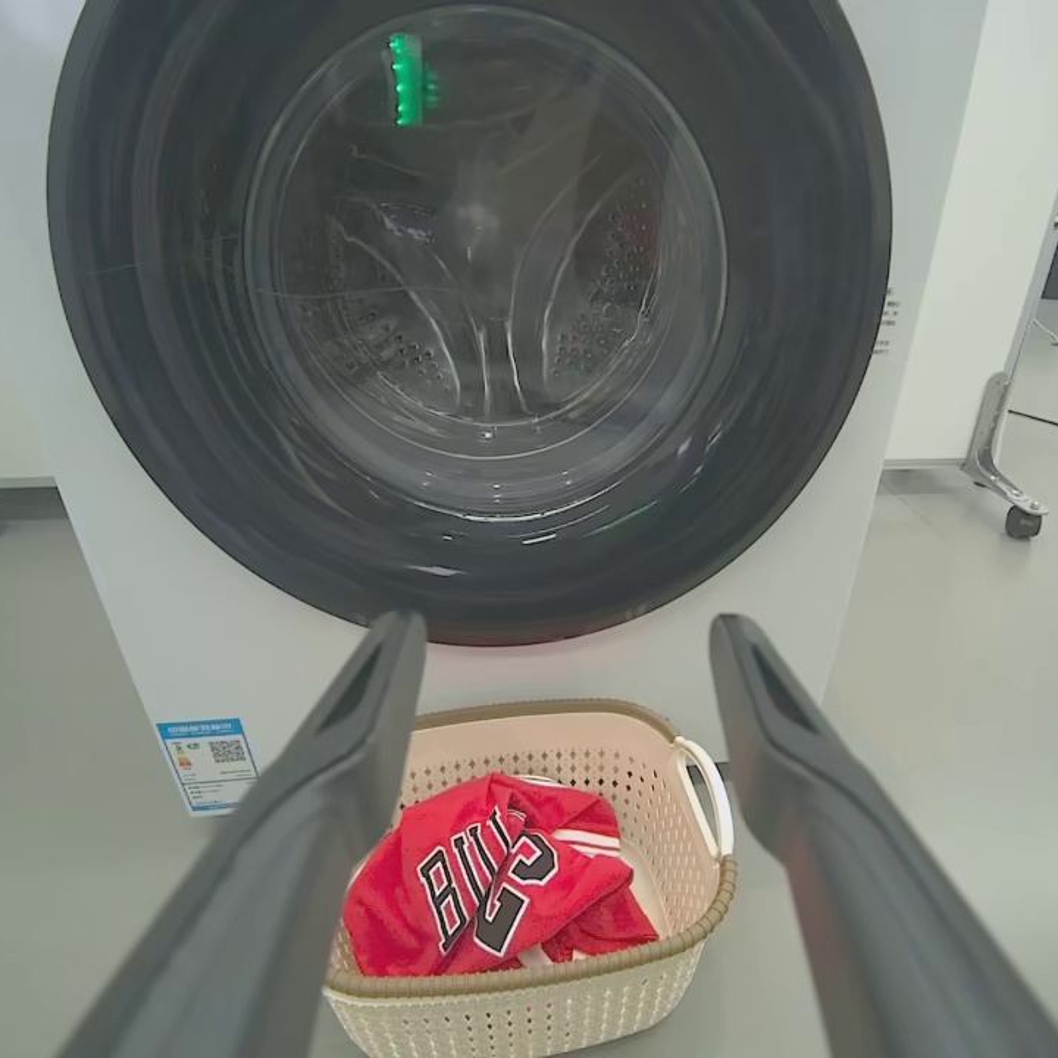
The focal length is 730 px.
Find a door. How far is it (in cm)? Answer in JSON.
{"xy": [469, 310], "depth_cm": 47.2}
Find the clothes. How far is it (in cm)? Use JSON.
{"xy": [484, 882], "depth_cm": 46.2}
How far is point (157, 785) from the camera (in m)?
0.664
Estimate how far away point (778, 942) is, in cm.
52.7
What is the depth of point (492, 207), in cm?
44.1
